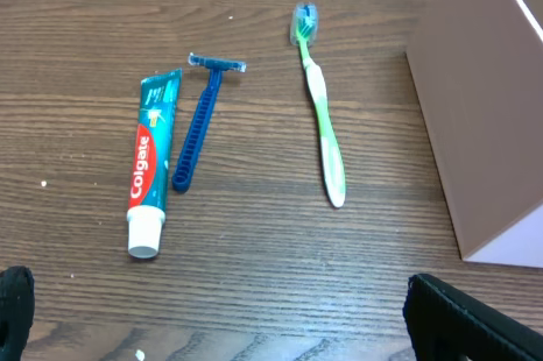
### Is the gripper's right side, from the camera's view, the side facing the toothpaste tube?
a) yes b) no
b)

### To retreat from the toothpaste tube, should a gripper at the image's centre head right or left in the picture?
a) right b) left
a)

